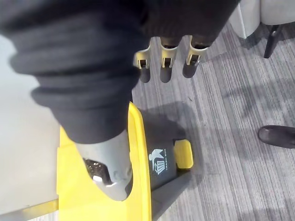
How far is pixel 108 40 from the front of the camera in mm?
45

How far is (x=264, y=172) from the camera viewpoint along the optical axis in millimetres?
469

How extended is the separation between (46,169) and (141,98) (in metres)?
0.566

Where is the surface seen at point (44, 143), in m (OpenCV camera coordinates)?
(-0.335, 0.094, 0.469)

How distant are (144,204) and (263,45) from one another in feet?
2.212

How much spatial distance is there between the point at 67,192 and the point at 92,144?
1.397ft

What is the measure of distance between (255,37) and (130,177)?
717mm

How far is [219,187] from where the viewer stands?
1.760 feet

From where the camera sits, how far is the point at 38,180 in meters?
0.427

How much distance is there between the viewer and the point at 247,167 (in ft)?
1.630

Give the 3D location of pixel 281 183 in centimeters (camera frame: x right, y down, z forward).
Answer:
(44.2, 22.0, 43.7)

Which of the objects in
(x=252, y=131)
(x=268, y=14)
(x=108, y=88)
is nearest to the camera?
(x=108, y=88)

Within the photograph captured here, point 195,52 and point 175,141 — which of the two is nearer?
point 195,52

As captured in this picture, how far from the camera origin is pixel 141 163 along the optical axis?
0.268 meters

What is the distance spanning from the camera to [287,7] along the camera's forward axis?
274 mm

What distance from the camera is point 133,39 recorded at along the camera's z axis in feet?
0.175

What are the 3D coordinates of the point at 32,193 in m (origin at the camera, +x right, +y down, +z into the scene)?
(-0.329, 0.231, 0.408)

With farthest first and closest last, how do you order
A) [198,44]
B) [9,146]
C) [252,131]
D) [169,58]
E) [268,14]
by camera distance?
[252,131] → [9,146] → [268,14] → [169,58] → [198,44]

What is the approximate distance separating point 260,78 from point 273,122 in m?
0.169

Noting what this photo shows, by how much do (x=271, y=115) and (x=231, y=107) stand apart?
0.405 ft

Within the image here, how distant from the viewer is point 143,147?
27.6cm

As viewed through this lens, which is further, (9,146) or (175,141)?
(175,141)

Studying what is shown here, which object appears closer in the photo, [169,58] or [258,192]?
[169,58]
